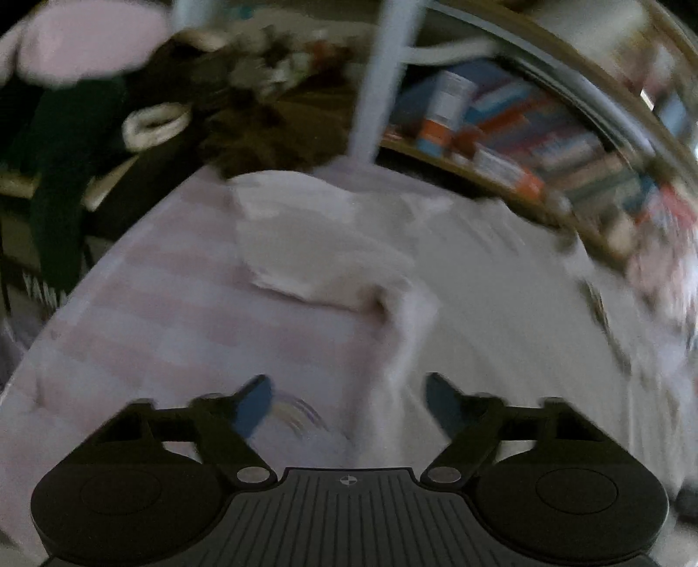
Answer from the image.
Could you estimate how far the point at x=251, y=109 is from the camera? 11.4 inches.
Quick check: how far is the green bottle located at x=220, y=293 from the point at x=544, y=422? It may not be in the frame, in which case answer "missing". missing
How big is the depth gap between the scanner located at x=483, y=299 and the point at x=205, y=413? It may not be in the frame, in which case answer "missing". missing
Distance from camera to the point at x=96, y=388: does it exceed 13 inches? No.
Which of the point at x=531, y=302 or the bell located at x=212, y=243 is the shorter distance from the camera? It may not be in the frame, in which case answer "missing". missing
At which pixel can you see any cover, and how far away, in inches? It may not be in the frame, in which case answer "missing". x=152, y=327, 7.6 inches
